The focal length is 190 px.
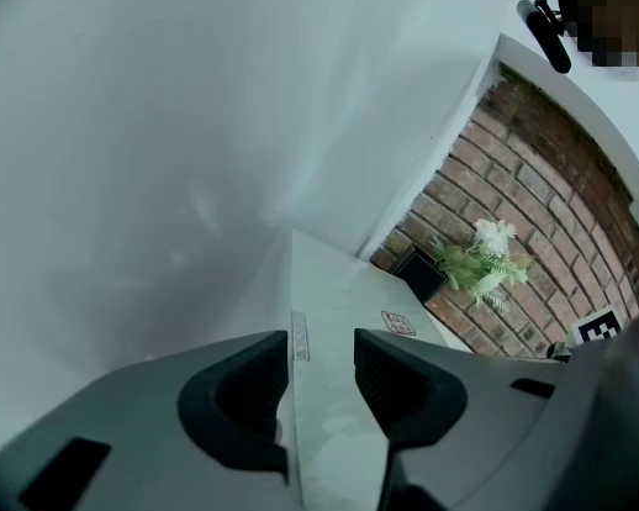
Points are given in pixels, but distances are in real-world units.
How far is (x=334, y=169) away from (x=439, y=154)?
0.292 meters

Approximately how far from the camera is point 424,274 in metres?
0.331

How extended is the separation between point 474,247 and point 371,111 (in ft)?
1.095

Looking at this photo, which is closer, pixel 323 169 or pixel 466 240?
pixel 323 169

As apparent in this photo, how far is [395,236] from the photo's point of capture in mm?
491

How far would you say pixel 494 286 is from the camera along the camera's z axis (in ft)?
0.900

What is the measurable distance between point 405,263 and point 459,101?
0.327 metres

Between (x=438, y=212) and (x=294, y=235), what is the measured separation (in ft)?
1.332

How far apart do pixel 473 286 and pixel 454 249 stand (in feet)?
0.269

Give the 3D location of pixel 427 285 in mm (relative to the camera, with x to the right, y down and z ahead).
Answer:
(211, 62, 333)

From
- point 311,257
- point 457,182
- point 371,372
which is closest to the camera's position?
point 371,372

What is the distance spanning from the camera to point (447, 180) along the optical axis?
40.3cm

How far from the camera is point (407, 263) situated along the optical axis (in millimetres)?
339

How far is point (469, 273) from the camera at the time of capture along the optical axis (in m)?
0.302

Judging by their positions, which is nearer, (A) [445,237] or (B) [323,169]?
(B) [323,169]

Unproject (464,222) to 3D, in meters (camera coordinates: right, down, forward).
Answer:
(0.375, -0.080, 0.402)

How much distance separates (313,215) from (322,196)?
0.138 feet

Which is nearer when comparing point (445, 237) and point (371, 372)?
point (371, 372)

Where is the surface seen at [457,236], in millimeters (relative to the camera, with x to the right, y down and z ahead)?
(359, -46, 417)

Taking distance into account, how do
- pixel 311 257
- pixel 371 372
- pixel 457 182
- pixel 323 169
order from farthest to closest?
pixel 457 182 > pixel 323 169 > pixel 311 257 > pixel 371 372

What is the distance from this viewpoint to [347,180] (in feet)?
1.097

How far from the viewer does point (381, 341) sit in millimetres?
81

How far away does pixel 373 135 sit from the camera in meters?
0.283
